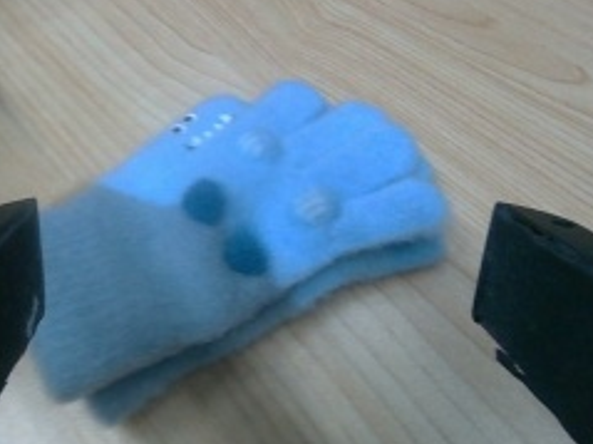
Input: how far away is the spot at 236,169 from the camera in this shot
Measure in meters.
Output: Approximately 0.167 meters
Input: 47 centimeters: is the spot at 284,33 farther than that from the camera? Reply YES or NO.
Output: NO
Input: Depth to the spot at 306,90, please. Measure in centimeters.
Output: Approximately 19.2 centimeters
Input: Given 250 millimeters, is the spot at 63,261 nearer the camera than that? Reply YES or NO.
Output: YES
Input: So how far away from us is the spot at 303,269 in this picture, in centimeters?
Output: Approximately 15.5 centimeters
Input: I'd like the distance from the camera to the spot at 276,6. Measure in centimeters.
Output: Approximately 23.6 centimeters
